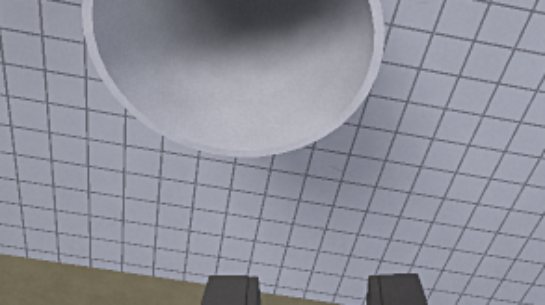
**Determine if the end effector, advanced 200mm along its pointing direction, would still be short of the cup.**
Nope

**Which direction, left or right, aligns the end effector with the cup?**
left

